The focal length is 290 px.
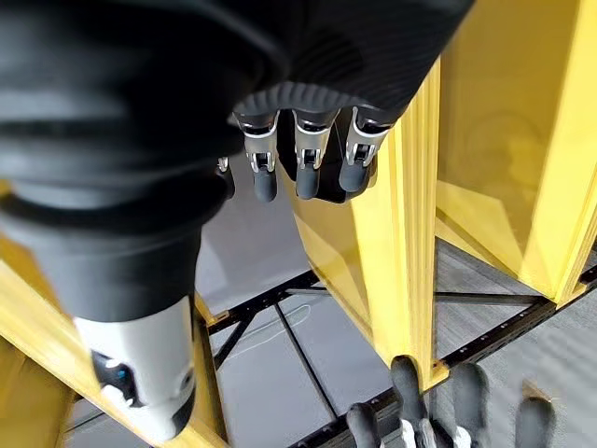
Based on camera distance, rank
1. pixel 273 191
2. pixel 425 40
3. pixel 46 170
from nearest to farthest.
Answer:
pixel 46 170
pixel 425 40
pixel 273 191

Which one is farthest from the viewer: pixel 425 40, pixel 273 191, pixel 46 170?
pixel 273 191

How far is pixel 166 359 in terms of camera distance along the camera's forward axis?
7.6cm

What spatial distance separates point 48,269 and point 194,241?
27 millimetres

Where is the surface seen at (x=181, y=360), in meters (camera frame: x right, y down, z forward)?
(-0.028, 0.033, 0.080)

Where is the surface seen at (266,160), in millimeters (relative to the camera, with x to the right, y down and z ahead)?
(-10, -43, 162)

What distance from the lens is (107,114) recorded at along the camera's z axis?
0.043 metres

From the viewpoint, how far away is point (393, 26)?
0.067m

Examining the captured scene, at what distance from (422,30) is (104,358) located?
4.07 inches

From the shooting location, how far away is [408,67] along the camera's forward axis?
3.05 inches

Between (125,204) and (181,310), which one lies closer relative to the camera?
(125,204)

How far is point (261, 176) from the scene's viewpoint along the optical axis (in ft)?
0.579

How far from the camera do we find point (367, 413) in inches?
7.66

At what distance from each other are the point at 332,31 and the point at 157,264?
6.3 centimetres

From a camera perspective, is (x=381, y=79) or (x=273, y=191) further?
(x=273, y=191)

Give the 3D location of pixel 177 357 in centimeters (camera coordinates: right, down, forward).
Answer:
(-2.8, 3.1, 7.8)

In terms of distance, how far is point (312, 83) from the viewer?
0.259 feet

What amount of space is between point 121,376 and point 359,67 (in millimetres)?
96

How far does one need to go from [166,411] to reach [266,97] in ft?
0.299

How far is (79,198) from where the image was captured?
48 mm

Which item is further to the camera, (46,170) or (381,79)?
(381,79)

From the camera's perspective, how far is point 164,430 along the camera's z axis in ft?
0.278

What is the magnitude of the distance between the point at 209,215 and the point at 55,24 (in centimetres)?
3.6
